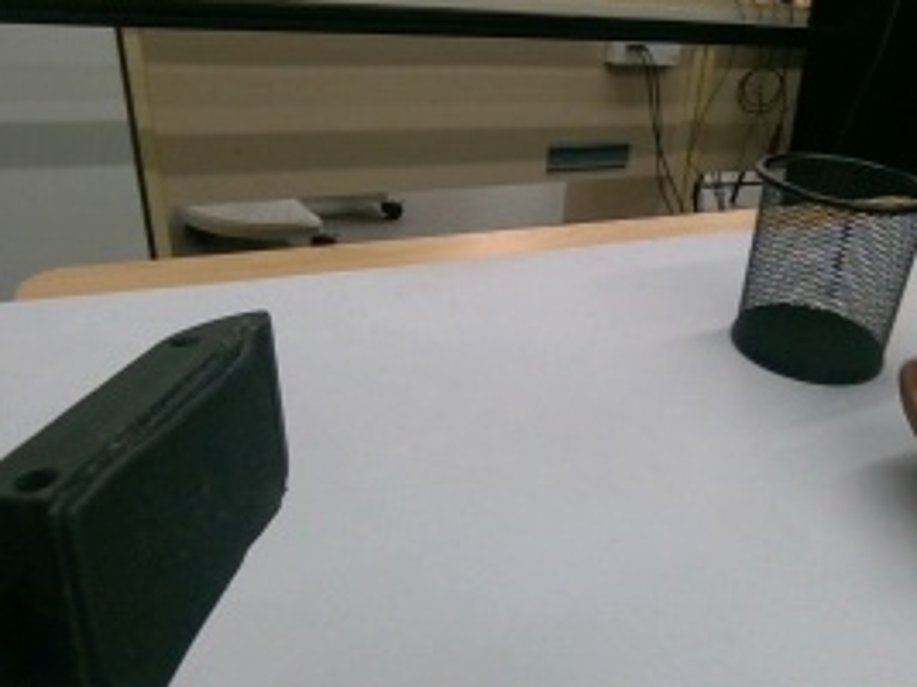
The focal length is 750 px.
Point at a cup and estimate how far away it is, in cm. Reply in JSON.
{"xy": [846, 207], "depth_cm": 33.9}
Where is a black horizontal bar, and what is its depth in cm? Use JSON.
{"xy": [248, 18], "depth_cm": 102.0}
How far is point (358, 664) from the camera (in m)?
0.212
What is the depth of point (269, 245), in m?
1.973
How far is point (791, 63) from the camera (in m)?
1.824
